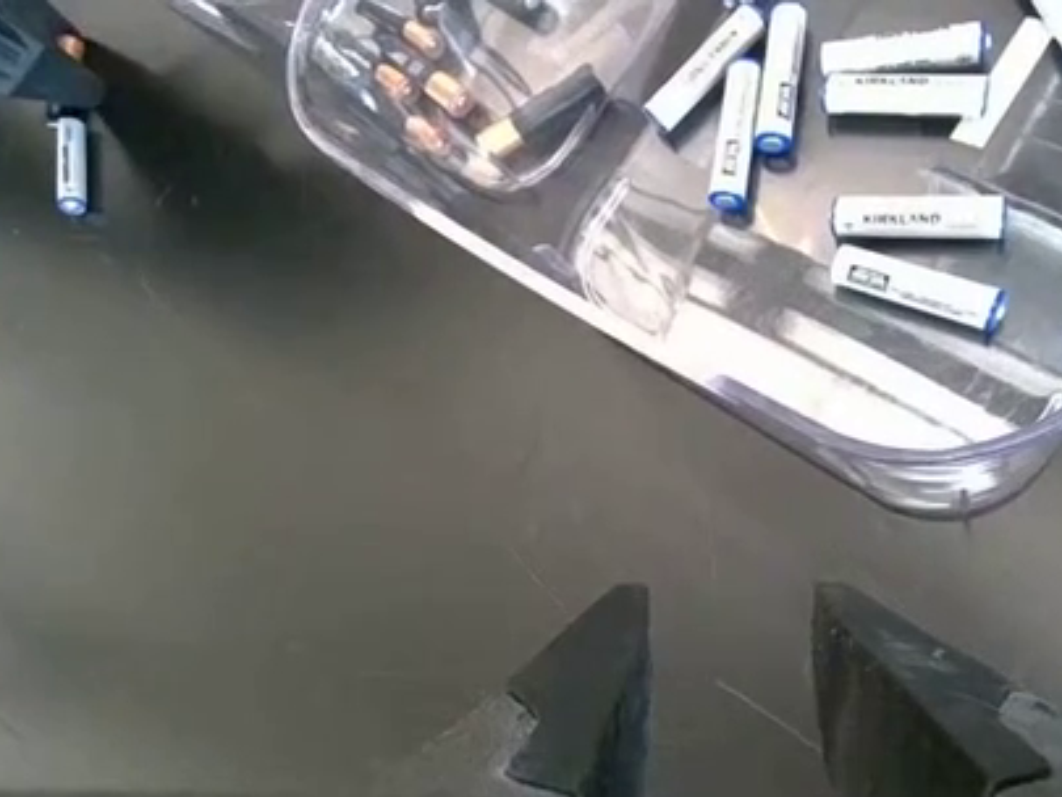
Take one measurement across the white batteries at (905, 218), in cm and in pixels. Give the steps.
True span ≈ 4.2 cm
Endpoints: (832, 218), (1003, 218)
Apparent span = 1003 - 832 = 171 px
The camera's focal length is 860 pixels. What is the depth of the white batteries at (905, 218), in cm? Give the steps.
Depth = focal length * true span / apparent span = 860 * 4.2 / 171 = 21.1 cm
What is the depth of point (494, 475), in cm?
26.0
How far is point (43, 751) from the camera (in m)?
0.303
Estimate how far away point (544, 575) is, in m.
0.247
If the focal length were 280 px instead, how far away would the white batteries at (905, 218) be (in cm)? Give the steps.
Depth = focal length * true span / apparent span = 280 * 4.2 / 171 = 6.9 cm
